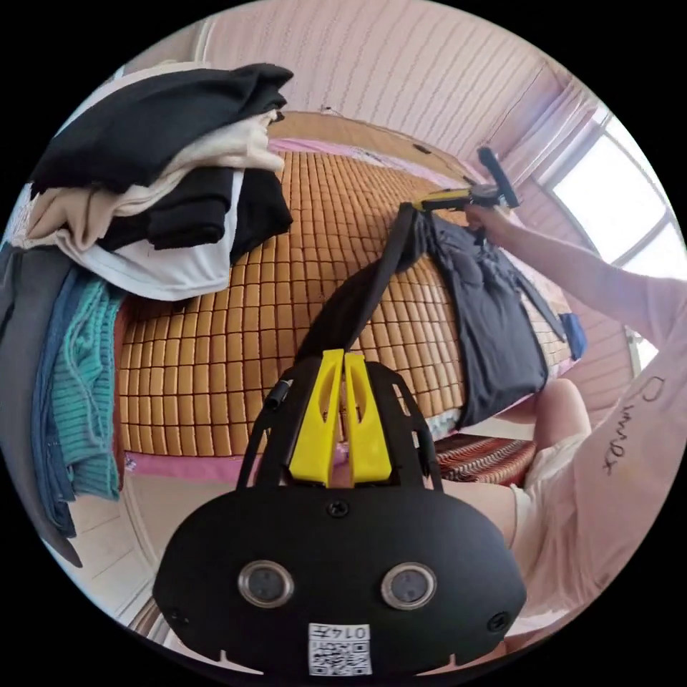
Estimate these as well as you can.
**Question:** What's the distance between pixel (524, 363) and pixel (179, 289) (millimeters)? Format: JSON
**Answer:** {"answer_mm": 732}

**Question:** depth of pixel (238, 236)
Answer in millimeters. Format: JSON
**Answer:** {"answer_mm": 236}

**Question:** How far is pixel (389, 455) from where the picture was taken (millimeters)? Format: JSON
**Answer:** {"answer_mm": 66}

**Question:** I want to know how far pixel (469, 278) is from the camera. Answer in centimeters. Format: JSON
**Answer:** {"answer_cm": 41.9}

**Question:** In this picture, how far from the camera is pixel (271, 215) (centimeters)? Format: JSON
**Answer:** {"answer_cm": 25.1}

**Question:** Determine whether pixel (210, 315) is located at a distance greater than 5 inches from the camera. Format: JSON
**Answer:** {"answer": true}

